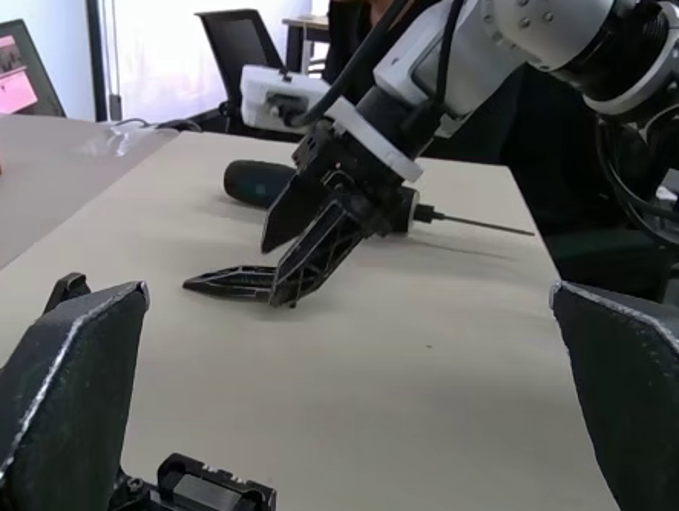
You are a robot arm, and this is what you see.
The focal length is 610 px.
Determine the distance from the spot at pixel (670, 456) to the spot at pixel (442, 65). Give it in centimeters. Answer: about 28.4 centimetres
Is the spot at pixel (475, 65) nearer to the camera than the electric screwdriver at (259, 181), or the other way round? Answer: the spot at pixel (475, 65)
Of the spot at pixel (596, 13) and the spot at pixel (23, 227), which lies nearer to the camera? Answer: the spot at pixel (596, 13)
